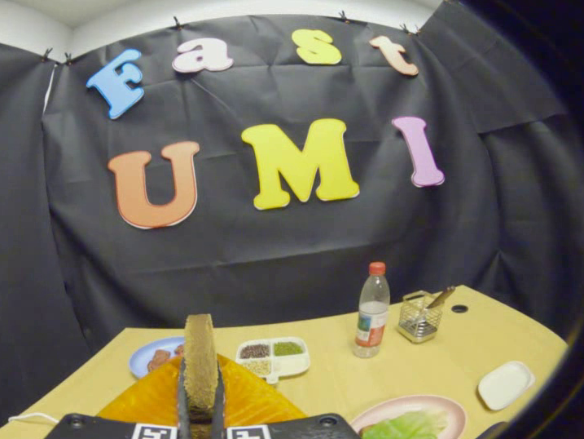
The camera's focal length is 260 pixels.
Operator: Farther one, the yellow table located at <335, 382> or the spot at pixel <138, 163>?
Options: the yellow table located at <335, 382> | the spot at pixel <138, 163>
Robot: the spot at pixel <138, 163>
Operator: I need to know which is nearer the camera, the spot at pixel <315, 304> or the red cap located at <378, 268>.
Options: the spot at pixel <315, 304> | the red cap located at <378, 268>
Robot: the red cap located at <378, 268>
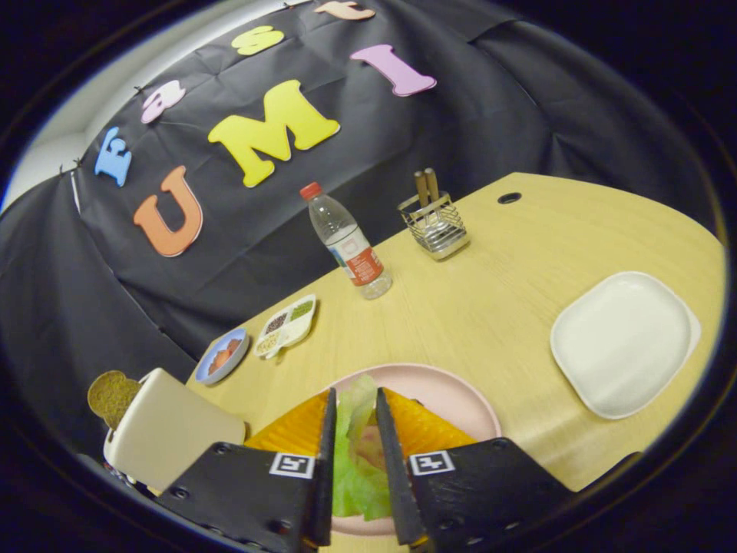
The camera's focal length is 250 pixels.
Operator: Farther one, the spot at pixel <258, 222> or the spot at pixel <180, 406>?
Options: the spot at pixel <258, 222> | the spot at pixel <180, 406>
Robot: the spot at pixel <258, 222>
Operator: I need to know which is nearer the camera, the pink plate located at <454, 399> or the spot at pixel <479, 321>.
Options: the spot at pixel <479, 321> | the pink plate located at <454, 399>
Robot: the pink plate located at <454, 399>
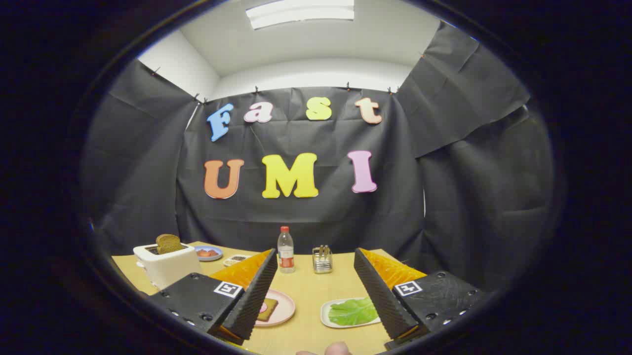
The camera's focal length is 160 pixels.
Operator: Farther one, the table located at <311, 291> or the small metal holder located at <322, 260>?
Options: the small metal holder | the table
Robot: the small metal holder
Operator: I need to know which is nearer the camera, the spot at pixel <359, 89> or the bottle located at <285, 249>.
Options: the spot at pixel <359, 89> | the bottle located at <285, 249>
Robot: the bottle located at <285, 249>
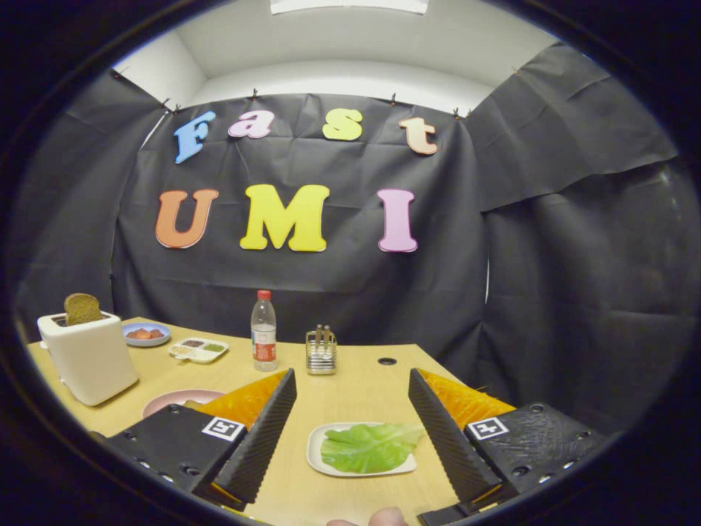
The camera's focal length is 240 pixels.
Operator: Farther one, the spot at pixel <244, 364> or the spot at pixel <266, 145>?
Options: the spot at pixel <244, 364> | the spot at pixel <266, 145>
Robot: the spot at pixel <266, 145>
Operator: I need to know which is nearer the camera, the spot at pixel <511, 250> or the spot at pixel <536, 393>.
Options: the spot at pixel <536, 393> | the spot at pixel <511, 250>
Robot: the spot at pixel <536, 393>
